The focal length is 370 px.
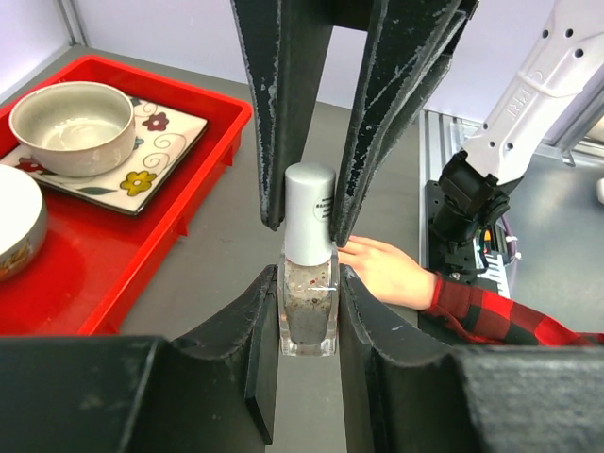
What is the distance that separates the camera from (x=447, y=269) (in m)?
0.51

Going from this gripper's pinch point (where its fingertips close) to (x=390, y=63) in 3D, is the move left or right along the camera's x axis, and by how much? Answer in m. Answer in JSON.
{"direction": "right", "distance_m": 0.018}

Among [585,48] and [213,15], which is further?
[213,15]

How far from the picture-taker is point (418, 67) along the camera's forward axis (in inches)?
3.31

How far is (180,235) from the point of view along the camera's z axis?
0.49 metres

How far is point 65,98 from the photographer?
0.52 meters

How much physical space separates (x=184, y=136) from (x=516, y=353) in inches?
23.23

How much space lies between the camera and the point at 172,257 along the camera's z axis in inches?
18.62

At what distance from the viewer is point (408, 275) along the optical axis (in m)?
0.46

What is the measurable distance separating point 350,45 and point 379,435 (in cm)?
69.2

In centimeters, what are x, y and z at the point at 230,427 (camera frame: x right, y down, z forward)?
(-1.3, 3.5, 6.3)

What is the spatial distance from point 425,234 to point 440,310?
144mm

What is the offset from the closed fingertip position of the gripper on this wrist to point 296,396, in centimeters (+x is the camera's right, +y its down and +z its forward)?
(-1.2, 16.3, 24.6)

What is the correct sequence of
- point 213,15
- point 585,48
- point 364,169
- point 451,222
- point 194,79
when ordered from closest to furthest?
point 364,169
point 585,48
point 451,222
point 213,15
point 194,79

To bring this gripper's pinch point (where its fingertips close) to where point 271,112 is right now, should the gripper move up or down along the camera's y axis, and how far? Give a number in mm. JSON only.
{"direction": "up", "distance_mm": 50}

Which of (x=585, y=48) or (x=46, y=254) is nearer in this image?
(x=585, y=48)

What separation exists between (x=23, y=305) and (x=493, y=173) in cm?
55.0

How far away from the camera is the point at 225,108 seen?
1.854 ft

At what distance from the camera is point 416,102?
0.13 metres

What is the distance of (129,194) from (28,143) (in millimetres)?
124

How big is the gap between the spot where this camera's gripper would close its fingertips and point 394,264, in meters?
0.34

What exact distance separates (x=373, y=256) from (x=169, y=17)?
599 mm

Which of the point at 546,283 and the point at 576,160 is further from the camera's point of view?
the point at 576,160

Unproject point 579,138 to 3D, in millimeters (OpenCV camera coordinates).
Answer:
(522, -170, 696)

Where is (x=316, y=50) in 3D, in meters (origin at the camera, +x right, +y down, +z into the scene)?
(0.003, -0.054, 0.112)

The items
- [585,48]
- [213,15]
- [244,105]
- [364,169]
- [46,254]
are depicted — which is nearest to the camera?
[364,169]

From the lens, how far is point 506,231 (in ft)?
1.88
